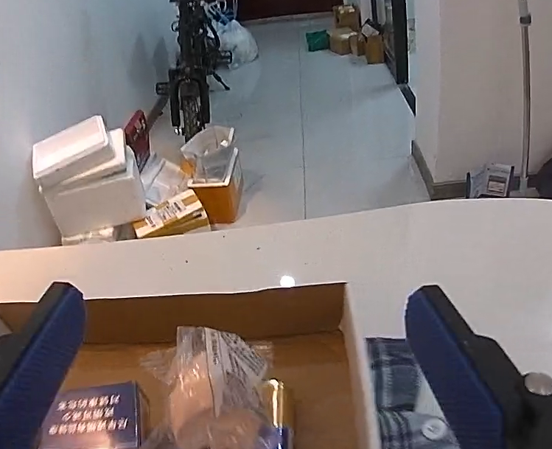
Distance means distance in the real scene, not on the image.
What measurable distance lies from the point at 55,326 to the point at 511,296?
282 millimetres

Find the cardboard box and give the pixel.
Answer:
(170, 316)

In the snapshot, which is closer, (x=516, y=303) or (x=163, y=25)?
(x=516, y=303)

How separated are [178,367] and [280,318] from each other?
83 millimetres

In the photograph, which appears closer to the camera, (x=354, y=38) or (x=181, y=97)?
(x=181, y=97)

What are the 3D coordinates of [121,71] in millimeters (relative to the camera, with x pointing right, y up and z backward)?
(-722, 708, -1954)

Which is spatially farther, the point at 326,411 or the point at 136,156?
the point at 136,156

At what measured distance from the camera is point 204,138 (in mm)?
1577

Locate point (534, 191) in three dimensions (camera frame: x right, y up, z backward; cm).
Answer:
(88.4, 8.6, -136.4)

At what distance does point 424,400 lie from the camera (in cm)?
23.2

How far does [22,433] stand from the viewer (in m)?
0.071

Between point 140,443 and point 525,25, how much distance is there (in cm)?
133.5

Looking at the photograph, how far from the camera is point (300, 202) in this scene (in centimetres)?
165.8

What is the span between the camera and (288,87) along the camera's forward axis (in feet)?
8.273

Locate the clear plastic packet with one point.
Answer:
(208, 385)

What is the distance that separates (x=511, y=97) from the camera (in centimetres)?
124.7

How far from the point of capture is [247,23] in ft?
12.086

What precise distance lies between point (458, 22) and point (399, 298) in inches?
44.21

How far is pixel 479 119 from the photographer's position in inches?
51.30
